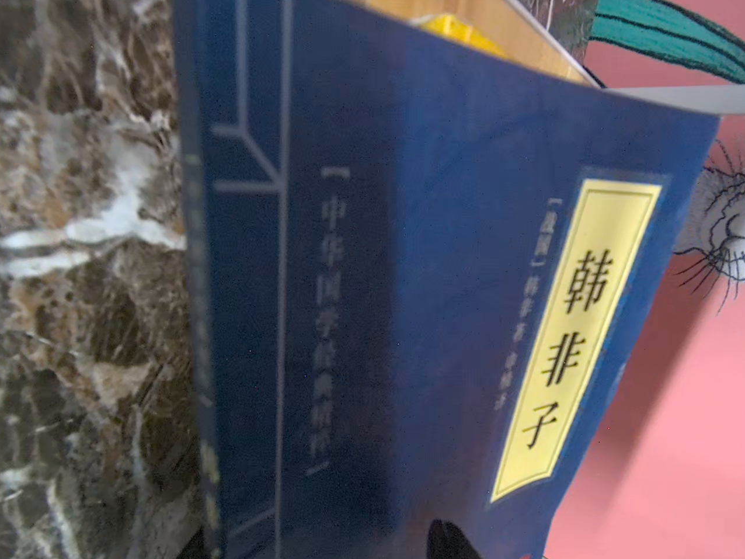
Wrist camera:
Would the yellow label located at [617, 204] appear on the left or right if this photo were shown unmirrored?
Answer: right
Suppose the camera faces due south. Is the yellow label located at [617, 204] on the west or east side of the blue book located at [434, 204]?
Answer: west
Suppose someone stood far beyond both objects, looking straight back toward the camera. Which would be nearer to them, the yellow label located at [617, 204] or the blue book located at [434, 204]?
Answer: the yellow label
Imagine walking toward the camera from a point far beyond both objects along its line of sight. Which would you reach first, the blue book located at [434, 204] or the yellow label located at [617, 204]?
Answer: the yellow label
